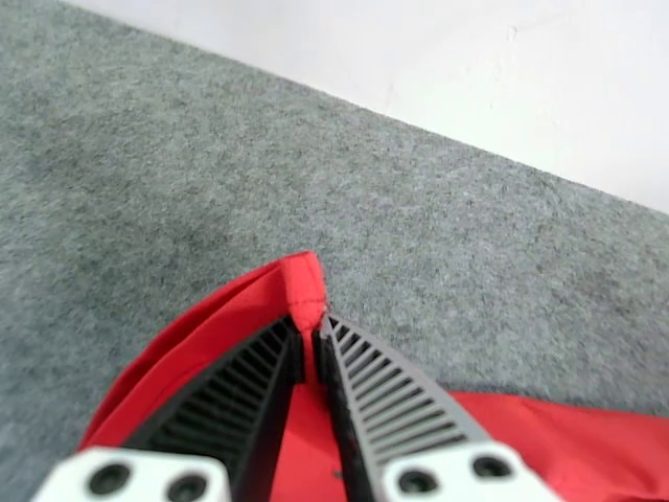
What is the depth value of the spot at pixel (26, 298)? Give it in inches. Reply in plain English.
Close to 6.6 inches.
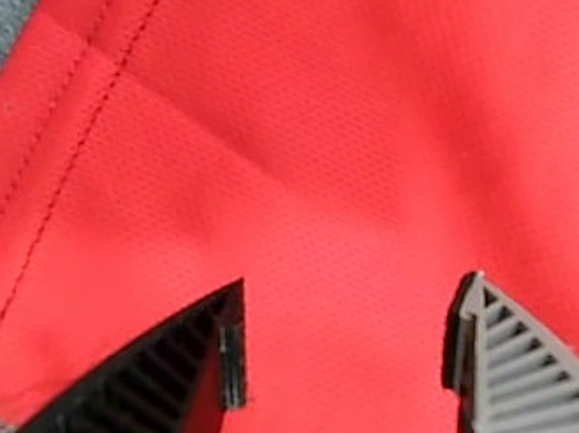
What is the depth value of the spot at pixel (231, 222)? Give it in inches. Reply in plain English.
Close to 6.1 inches.
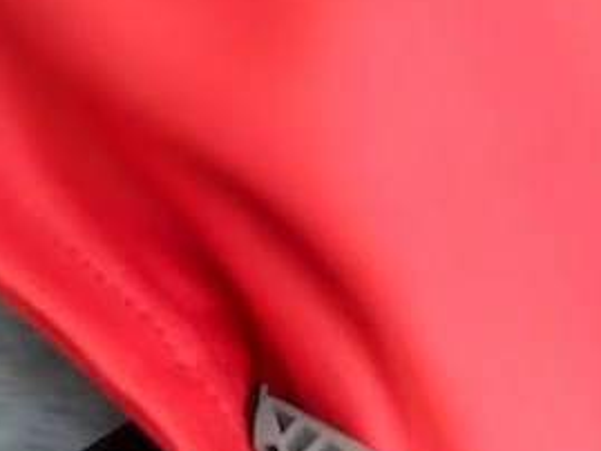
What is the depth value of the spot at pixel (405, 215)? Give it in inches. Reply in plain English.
Close to 4.6 inches.
